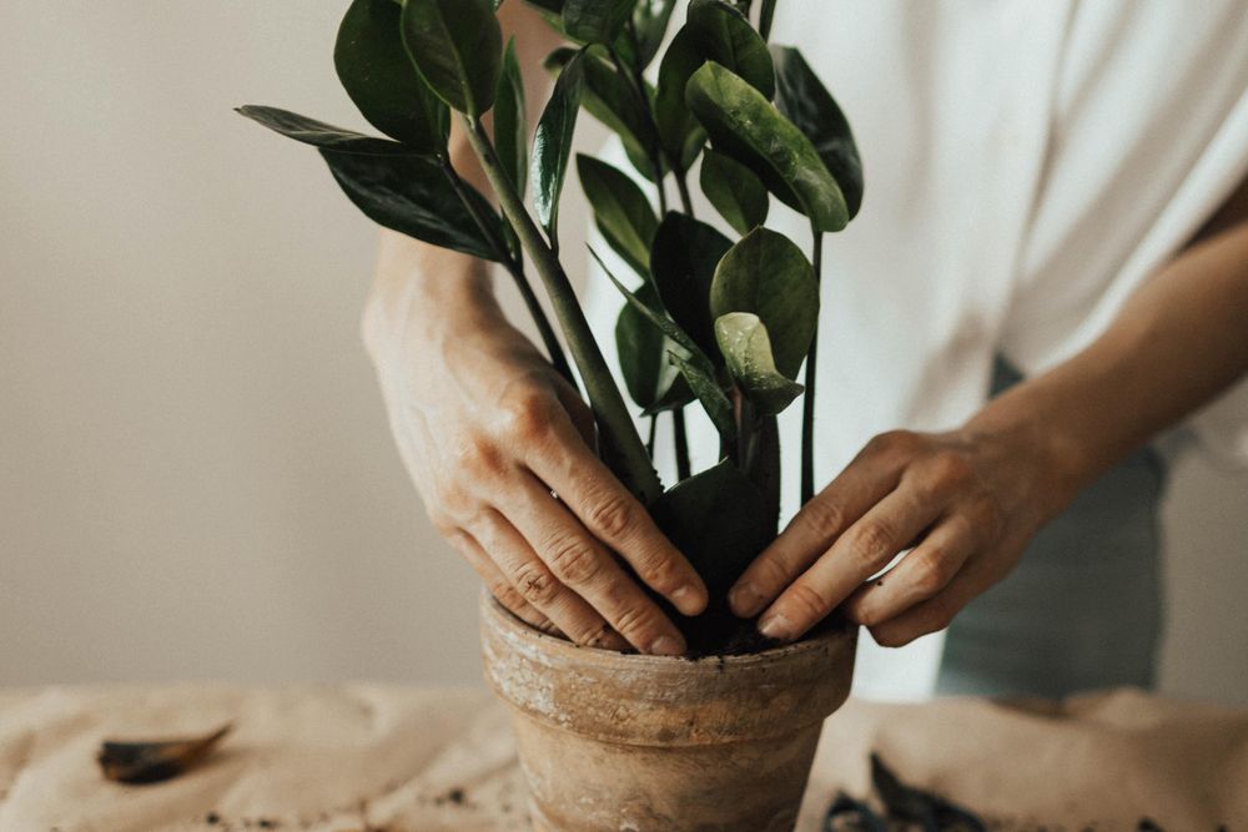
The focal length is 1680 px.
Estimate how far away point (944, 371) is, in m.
0.924
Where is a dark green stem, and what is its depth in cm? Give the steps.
Pixel: (577, 332)
Endpoints: (472, 119), (652, 500)
Apparent size = sqrt((652 - 472)**2 + (500 - 119)**2) = 421 px
Physical size ~ 15.5 cm
Depth = focal length * physical size / apparent size = 1680 * 15.5 / 421 = 61.9 cm
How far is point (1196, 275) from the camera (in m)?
0.818
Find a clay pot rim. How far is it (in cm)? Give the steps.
Pixel: (650, 660)
Endpoints: (483, 613), (853, 635)
Apparent size = sqrt((853 - 483)**2 + (635 - 613)**2) = 371 px
Physical size ~ 13.2 cm
Depth = focal length * physical size / apparent size = 1680 * 13.2 / 371 = 59.8 cm
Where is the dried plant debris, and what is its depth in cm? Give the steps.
Pixel: (155, 757)
Endpoints: (100, 767), (229, 732)
Apparent size = sqrt((229 - 100)**2 + (767 - 732)**2) = 134 px
Physical size ~ 6.0 cm
Depth = focal length * physical size / apparent size = 1680 * 6.0 / 134 = 75.2 cm
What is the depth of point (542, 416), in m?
0.603
